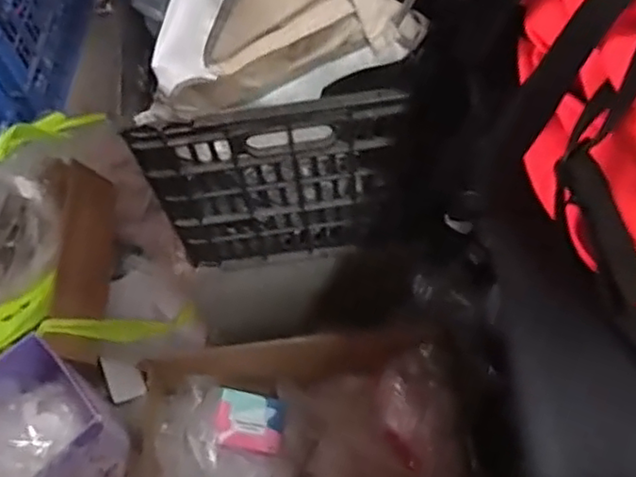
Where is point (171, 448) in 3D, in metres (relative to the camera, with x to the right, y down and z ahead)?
(-0.222, 0.317, 0.931)

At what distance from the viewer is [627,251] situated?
1.195 feet

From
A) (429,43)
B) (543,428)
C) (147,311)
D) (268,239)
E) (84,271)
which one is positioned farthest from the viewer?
(147,311)

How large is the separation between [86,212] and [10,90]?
0.436 m

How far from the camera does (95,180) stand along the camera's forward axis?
3.943ft

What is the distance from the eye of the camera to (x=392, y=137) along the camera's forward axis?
65.9cm

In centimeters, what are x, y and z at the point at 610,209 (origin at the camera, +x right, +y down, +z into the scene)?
(17.0, -1.7, 36.0)

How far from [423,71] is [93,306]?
75.3 centimetres

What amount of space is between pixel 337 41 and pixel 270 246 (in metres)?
0.289

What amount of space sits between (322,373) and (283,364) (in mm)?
66

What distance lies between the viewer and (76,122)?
4.608ft

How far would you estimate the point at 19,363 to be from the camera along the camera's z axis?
90.8cm

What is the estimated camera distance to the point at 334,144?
666mm

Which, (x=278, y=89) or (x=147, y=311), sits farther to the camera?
(x=147, y=311)

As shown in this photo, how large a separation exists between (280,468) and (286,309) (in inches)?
11.31

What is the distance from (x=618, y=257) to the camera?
1.195 feet

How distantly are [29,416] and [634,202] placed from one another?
82.6 cm

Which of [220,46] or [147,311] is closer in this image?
[220,46]

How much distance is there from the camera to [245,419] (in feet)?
3.215

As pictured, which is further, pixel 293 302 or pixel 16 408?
pixel 293 302

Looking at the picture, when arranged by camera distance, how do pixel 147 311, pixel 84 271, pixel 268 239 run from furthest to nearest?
pixel 147 311, pixel 84 271, pixel 268 239

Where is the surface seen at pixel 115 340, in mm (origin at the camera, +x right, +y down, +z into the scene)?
(-364, 184, 1118)

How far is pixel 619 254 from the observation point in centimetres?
36.4
